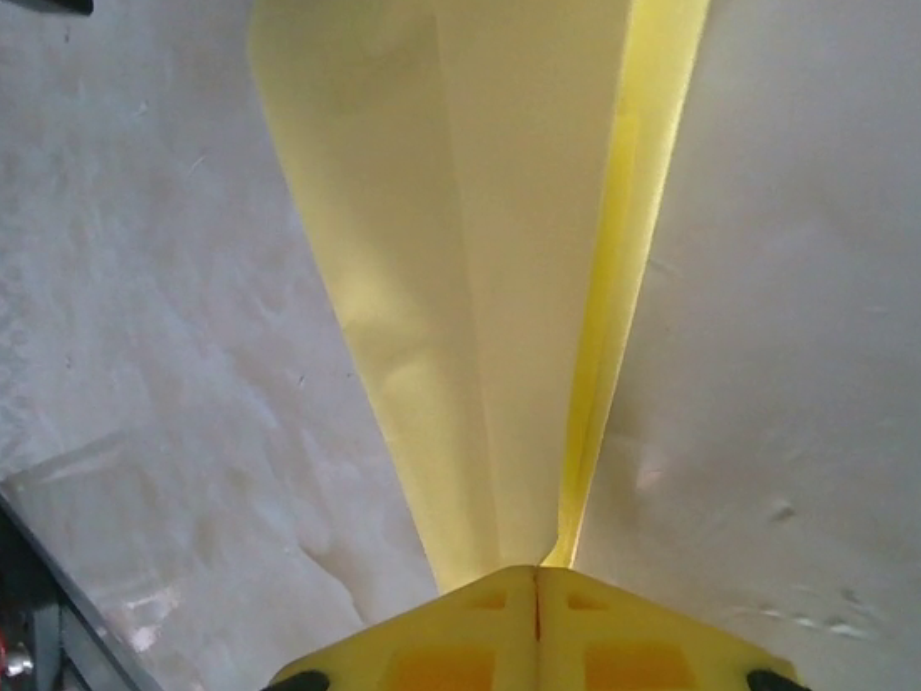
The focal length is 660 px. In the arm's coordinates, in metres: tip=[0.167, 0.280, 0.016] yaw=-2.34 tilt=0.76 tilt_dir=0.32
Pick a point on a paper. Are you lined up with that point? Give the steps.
Paper: pixel (465, 196)
Where the gripper would land if lowered vertically: (572, 579)
Gap right in the picture ~ -0.020 m
Gap up in the picture ~ 0.059 m
Picture right, in the arm's axes = (cos(yaw), sin(yaw)) = (cos(-2.34), sin(-2.34)) = (-0.696, -0.718)
Picture up, in the arm's axes = (-sin(yaw), cos(yaw)) = (0.718, -0.696)
Move = gap right * picture right + gap up * picture up = -0.020 * (-0.696, -0.718) + 0.059 * (0.718, -0.696) = (0.056, -0.027) m
Target = tip + move = (0.167, 0.280) + (0.056, -0.027) = (0.223, 0.253) m
Distance to move = sqrt(0.056**2 + (-0.027)**2) = 0.062 m
Lined up (within 0.02 m)? 0.062 >= 0.02, so no
